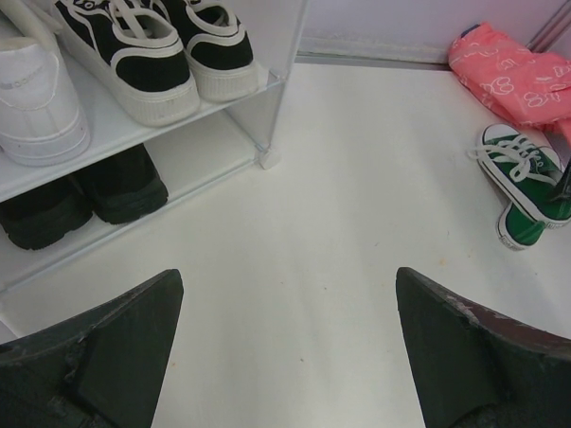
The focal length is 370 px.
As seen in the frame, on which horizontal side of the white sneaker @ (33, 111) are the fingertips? right
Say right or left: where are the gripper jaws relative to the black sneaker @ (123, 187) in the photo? right
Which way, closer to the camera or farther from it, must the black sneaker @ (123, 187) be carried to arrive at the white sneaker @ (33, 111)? closer
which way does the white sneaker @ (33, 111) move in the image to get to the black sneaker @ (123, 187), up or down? down
